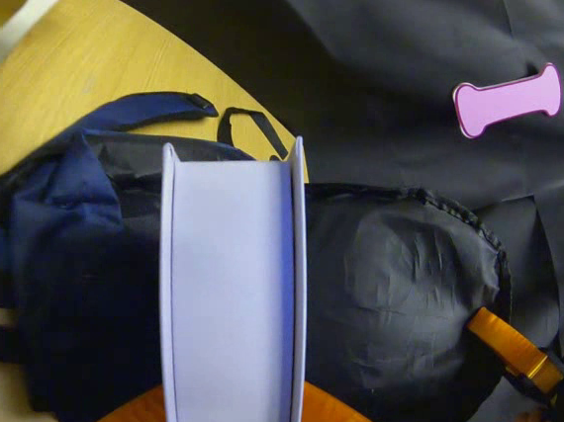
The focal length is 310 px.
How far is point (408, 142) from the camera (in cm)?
48.6
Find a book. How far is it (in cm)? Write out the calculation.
Location: (233, 324)
Opposite edges: (161, 345), (305, 345)
Apparent size = 305 - 161 = 144 px
True size ~ 4.5 cm
Distance from the camera = focal length * true size / apparent size = 310 * 4.5 / 144 = 9.7 cm
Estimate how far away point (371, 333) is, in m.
0.222
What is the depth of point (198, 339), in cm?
9.2
